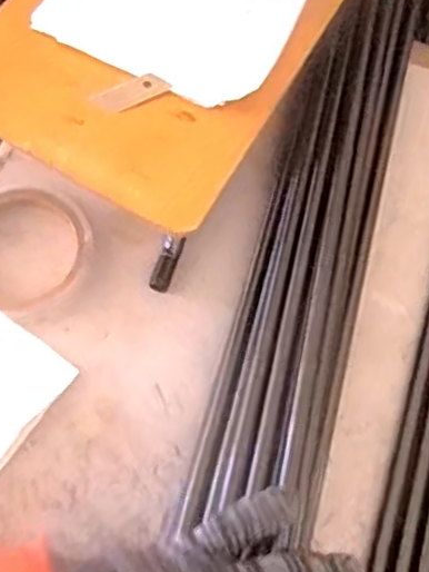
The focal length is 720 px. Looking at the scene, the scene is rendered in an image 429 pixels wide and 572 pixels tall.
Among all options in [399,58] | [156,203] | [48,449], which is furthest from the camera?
[399,58]

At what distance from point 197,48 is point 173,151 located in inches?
3.10

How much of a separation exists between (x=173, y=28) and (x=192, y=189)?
0.119 meters

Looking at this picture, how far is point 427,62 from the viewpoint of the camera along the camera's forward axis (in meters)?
0.584

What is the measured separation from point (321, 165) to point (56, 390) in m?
0.232

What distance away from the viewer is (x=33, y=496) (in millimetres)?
462

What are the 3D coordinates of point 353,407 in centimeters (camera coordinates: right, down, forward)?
(9.3, 7.9, 50.5)

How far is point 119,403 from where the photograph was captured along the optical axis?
1.608 ft

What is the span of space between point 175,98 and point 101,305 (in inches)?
6.13

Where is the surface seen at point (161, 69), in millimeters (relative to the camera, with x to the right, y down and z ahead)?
(-34, -139, 445)

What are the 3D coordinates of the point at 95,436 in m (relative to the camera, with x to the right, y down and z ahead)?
(-0.077, 0.094, 0.481)

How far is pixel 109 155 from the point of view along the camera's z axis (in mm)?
424

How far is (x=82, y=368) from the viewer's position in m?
0.492

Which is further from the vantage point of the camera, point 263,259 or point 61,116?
point 263,259

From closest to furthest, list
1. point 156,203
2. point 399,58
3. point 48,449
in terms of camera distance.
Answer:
point 156,203
point 48,449
point 399,58

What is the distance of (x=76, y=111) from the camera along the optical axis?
0.432 metres

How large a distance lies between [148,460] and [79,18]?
0.288 m

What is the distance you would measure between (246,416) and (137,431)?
85 millimetres

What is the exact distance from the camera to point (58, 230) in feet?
1.681

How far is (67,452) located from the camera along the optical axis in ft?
1.558

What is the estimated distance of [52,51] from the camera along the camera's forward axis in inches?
17.37

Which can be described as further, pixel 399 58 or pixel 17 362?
pixel 399 58

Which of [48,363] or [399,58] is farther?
[399,58]
